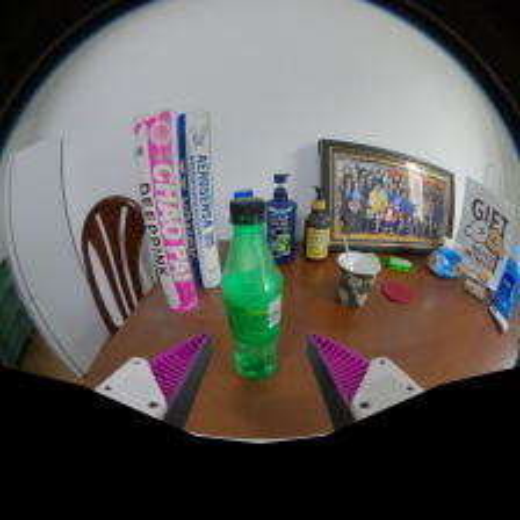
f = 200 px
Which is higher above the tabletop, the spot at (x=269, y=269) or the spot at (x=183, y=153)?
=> the spot at (x=183, y=153)
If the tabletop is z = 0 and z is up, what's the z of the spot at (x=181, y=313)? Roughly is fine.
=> roughly 0 centimetres
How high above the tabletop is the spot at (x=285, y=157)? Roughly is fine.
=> roughly 29 centimetres
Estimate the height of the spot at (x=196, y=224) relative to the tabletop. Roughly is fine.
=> roughly 16 centimetres
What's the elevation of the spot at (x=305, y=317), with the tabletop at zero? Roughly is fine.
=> roughly 0 centimetres
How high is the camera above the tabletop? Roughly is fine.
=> roughly 28 centimetres
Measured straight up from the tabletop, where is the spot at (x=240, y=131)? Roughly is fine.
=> roughly 38 centimetres
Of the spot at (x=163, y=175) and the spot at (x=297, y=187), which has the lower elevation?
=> the spot at (x=297, y=187)
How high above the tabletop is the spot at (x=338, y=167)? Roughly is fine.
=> roughly 27 centimetres
